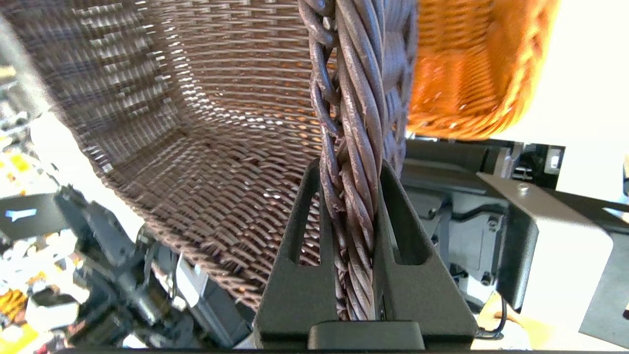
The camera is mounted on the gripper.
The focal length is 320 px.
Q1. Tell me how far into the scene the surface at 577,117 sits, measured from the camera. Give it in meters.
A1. The camera is 0.249 m from the surface at 577,117.

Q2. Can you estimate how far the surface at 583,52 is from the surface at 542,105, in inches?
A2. ~1.7 in

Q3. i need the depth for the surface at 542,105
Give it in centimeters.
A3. Maybe 25.5 cm.

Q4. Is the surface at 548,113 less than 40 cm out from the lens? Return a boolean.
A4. true

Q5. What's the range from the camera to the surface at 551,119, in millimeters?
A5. It's about 257 mm away.

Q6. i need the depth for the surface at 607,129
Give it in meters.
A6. Roughly 0.244 m.

